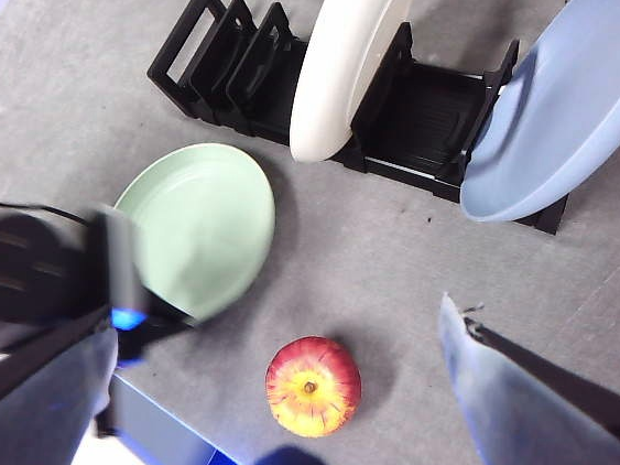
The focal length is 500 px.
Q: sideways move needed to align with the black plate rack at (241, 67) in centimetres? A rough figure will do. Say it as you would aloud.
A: left by four centimetres
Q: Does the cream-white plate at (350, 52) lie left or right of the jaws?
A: right
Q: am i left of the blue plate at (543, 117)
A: yes
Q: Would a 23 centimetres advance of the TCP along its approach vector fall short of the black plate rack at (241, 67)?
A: yes
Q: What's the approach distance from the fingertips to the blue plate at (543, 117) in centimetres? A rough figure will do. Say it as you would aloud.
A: twenty-seven centimetres
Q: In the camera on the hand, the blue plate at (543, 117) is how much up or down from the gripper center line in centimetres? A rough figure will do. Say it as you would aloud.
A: up by one centimetre
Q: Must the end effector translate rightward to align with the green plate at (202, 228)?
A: no
